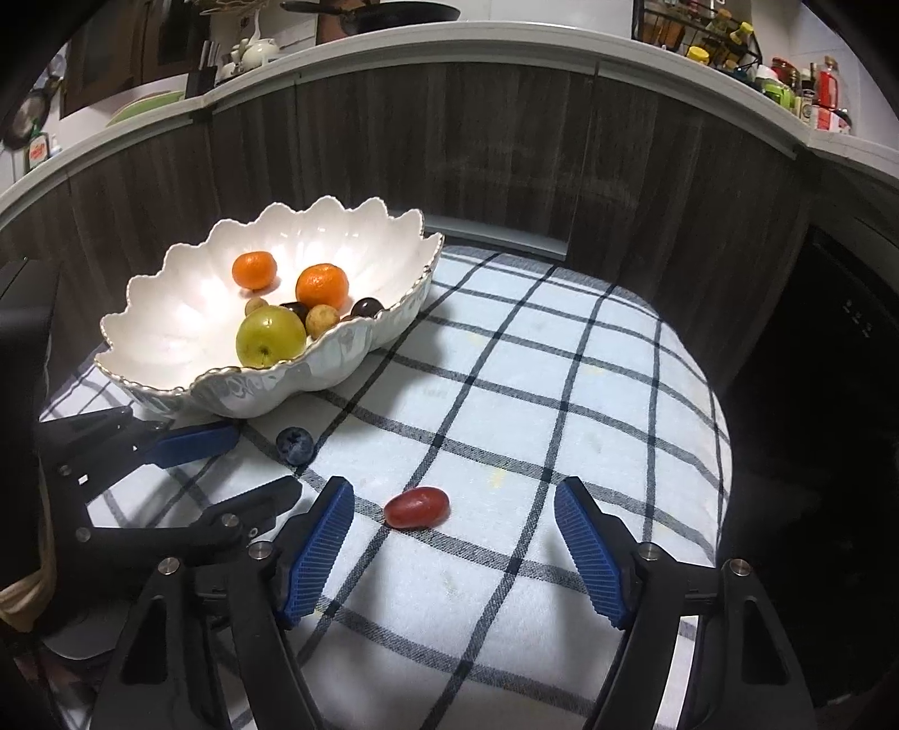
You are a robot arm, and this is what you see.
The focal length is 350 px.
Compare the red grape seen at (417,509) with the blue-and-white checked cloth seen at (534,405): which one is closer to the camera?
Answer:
The red grape.
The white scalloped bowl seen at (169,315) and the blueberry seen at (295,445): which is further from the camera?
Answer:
The white scalloped bowl.
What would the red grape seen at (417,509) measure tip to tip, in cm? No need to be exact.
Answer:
Roughly 3cm.
